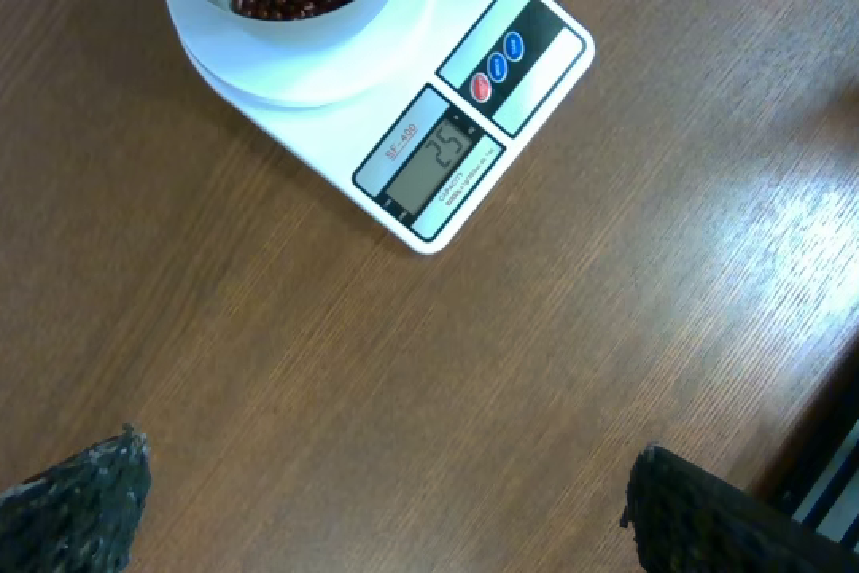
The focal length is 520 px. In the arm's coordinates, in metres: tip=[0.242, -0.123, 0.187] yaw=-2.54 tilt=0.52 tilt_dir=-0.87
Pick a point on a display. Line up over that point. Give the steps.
Display: at (439, 153)
Spot straight below the gripper: (415, 370)
Offset right in the image ≈ 0.013 m
Offset up in the image ≈ 0.118 m
Image right, in the arm's axes = (cos(yaw), sin(yaw)) = (cos(-2.54), sin(-2.54)) = (-0.824, -0.566)
Image up, in the arm's axes = (-sin(yaw), cos(yaw)) = (0.566, -0.824)
Move = offset right * image right + offset up * image up = 0.013 * (-0.824, -0.566) + 0.118 * (0.566, -0.824) = (0.056, -0.105) m
New position = tip + move = (0.242, -0.123) + (0.056, -0.105) = (0.298, -0.228) m
Length of the move = sqrt(0.056^2 + (-0.105)^2) = 0.119 m
Already lined up (within 0.02 m)? 0.119 >= 0.02, so no
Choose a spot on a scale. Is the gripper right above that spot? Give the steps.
Scale: at (404, 93)
Spot straight below the gripper: (415, 370)
Offset right in the image ≈ -0.006 m
Offset up in the image ≈ 0.150 m
Image right, in the arm's axes = (cos(yaw), sin(yaw)) = (cos(-2.54), sin(-2.54)) = (-0.824, -0.566)
Image up, in the arm's axes = (-sin(yaw), cos(yaw)) = (0.566, -0.824)
Move = offset right * image right + offset up * image up = -0.006 * (-0.824, -0.566) + 0.150 * (0.566, -0.824) = (0.090, -0.120) m
New position = tip + move = (0.242, -0.123) + (0.090, -0.120) = (0.332, -0.243) m
Length of the move = sqrt(0.090^2 + (-0.120)^2) = 0.150 m
Lined up (within 0.02 m)? 0.150 >= 0.02, so no
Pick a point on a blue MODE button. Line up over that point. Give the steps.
Blue MODE button: at (514, 48)
Spot straight below the gripper: (415, 370)
Offset right in the image ≈ 0.053 m
Offset up in the image ≈ 0.177 m
Image right, in the arm's axes = (cos(yaw), sin(yaw)) = (cos(-2.54), sin(-2.54)) = (-0.824, -0.566)
Image up, in the arm's axes = (-sin(yaw), cos(yaw)) = (0.566, -0.824)
Move = offset right * image right + offset up * image up = 0.053 * (-0.824, -0.566) + 0.177 * (0.566, -0.824) = (0.057, -0.176) m
New position = tip + move = (0.242, -0.123) + (0.057, -0.176) = (0.299, -0.299) m
Length of the move = sqrt(0.057^2 + (-0.176)^2) = 0.185 m
Already lined up (within 0.02 m)? 0.185 >= 0.02, so no
